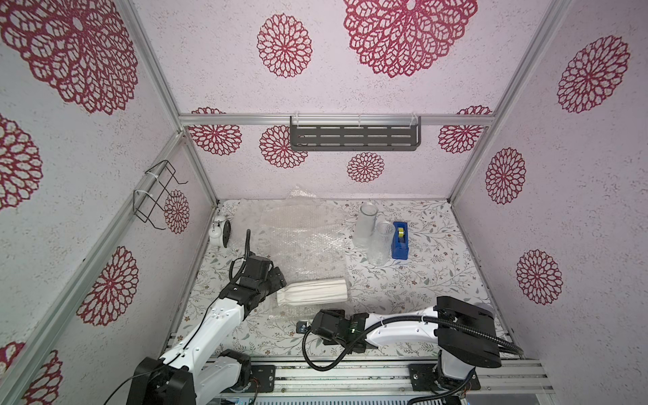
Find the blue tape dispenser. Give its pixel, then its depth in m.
(400, 248), 0.981 m
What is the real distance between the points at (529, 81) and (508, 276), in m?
0.66
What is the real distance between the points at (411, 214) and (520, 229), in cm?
42.0
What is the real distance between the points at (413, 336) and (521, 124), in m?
0.83
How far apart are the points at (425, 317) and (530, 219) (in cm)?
61.8
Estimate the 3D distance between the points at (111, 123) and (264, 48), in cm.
48.6
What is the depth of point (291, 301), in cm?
85.9
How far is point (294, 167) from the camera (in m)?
1.14
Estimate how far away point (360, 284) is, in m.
0.96
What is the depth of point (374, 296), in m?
0.93
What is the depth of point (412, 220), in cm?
116.8
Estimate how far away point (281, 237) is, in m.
1.05
